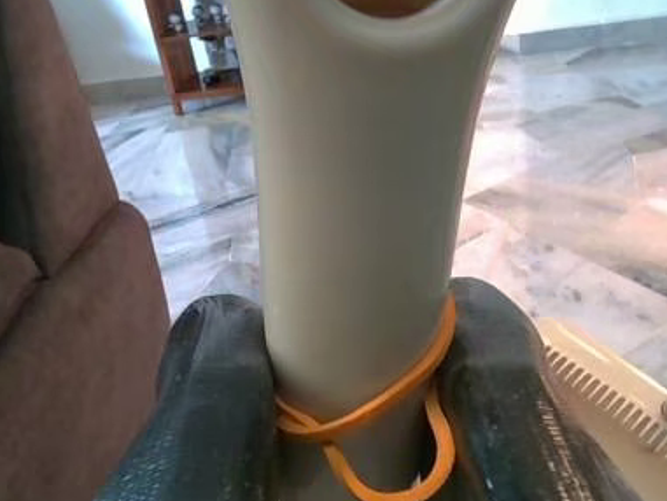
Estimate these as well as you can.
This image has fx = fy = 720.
As for the spot at (46,316) and the spot at (417,379), the farther away is the spot at (46,316).
The spot at (554,284) sits one thousand four hundred seventy-nine millimetres from the camera.
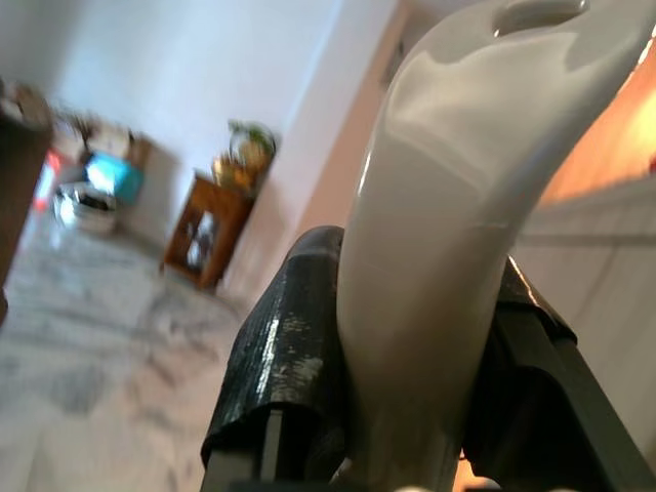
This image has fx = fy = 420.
The spot at (409,415) sits sixty-one millimetres from the camera.
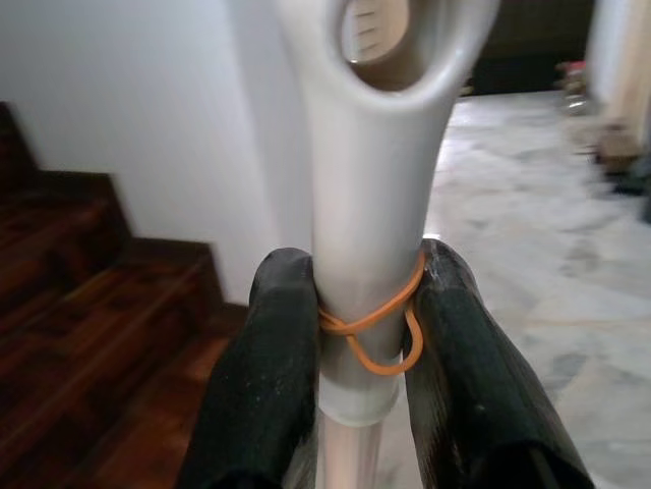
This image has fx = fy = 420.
The broom handle at (367,246) sits sixty-nine millimetres from the camera.
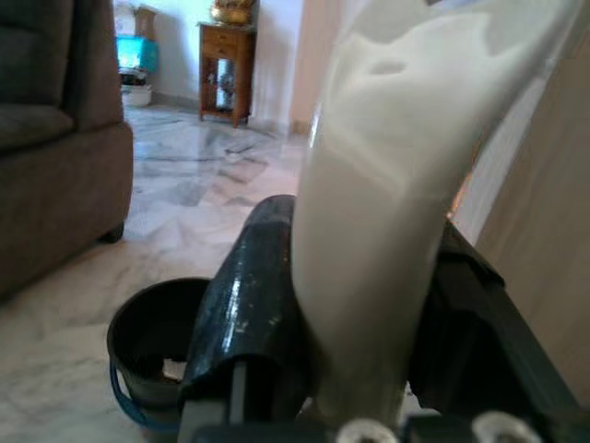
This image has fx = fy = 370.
The spot at (437,425) sits seventy-one millimetres from the camera.
